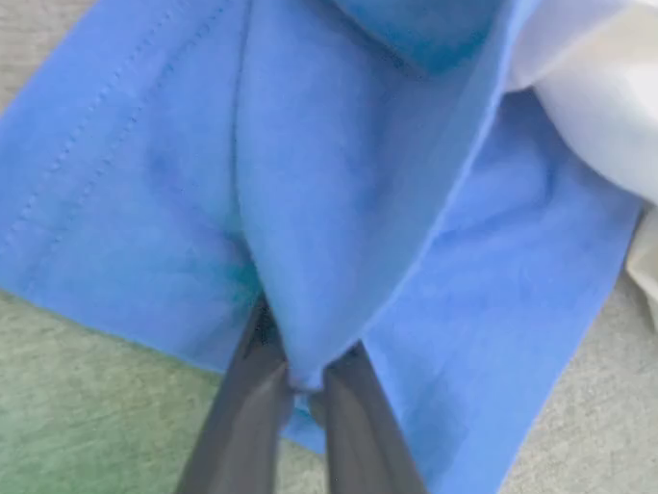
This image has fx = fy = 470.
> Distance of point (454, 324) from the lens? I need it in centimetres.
~12 cm.
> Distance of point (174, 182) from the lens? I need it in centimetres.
~9 cm.
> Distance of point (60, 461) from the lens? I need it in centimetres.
~8 cm.
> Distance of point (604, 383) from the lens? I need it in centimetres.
~15 cm.
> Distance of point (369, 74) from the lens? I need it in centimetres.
~11 cm.
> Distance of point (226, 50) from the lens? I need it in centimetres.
~10 cm.
